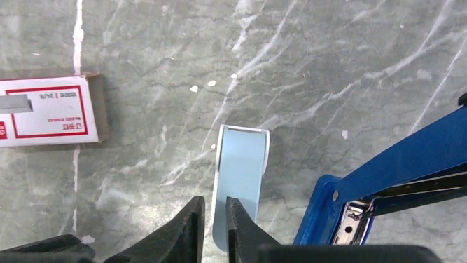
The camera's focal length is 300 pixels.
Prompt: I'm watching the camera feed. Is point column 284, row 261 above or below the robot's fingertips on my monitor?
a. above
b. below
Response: b

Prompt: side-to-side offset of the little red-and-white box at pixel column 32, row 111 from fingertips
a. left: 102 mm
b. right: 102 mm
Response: a

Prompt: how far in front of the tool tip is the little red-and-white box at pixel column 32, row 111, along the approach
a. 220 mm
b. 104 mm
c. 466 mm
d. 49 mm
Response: d

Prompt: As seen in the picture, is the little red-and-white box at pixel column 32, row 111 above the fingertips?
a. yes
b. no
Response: a

